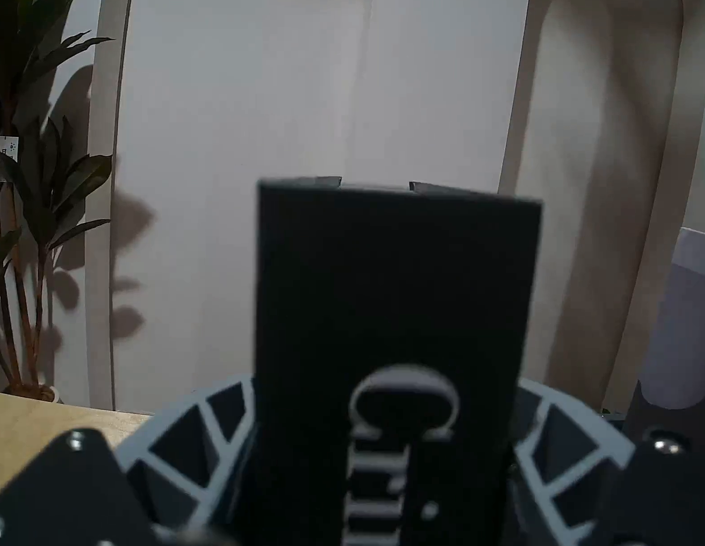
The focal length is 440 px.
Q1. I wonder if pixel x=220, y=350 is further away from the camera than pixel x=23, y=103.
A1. yes

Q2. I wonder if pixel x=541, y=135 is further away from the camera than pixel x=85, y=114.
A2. yes

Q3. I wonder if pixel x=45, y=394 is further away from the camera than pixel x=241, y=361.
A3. no

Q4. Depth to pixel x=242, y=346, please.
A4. approximately 1.65 meters

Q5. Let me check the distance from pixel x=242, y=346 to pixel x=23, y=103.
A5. approximately 1.06 meters

